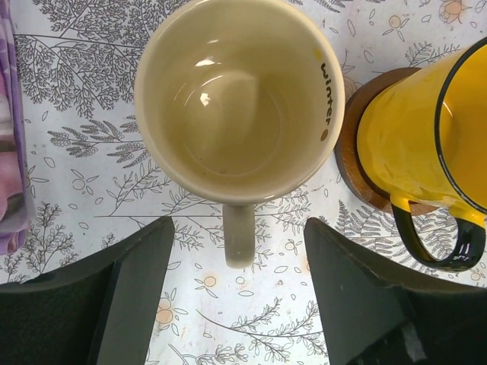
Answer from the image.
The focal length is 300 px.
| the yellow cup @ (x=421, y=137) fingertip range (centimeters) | 9.7 |
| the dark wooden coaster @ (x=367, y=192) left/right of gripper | right |
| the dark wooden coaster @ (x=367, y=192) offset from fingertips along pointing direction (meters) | 0.053 |
